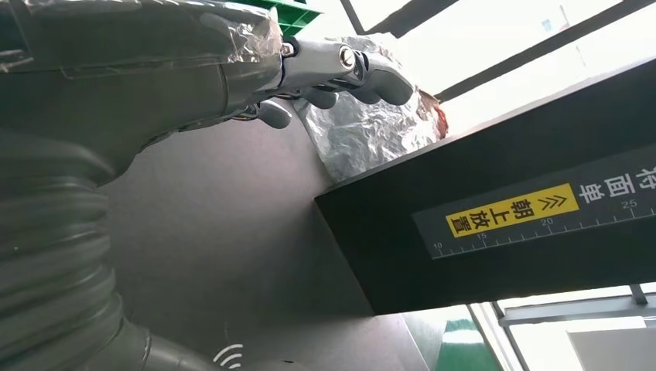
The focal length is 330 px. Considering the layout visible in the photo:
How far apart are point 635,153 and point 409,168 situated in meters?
0.147

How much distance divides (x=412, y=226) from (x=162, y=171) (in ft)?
0.681

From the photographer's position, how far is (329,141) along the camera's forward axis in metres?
0.391

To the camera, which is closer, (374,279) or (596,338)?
(374,279)

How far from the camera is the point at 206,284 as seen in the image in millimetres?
220

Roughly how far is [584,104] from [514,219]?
9.2 cm

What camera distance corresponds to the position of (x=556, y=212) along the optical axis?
0.787 feet

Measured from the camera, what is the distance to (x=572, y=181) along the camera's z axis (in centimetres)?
22.9

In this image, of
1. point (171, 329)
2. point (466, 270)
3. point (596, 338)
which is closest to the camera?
point (171, 329)

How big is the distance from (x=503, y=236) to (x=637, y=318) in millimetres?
2434

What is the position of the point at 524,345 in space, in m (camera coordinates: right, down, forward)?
(1.449, 1.179, 2.455)

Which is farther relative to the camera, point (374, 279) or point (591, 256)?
point (374, 279)

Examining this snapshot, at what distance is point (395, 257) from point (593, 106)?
0.193 meters

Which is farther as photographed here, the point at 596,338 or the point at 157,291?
the point at 596,338

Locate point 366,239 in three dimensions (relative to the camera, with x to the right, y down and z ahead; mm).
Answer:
(36, 52, 330)

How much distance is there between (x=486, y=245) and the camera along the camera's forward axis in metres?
0.273

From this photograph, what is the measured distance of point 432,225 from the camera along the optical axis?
0.953 ft

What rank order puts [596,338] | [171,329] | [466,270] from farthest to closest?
[596,338], [466,270], [171,329]

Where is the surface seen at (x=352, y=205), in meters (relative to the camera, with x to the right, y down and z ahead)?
(0.022, 0.018, 0.326)

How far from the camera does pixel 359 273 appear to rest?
350mm

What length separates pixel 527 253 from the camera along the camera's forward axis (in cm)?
25.9

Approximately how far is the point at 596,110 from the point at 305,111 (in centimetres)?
26.4

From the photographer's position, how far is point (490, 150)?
24.9 cm
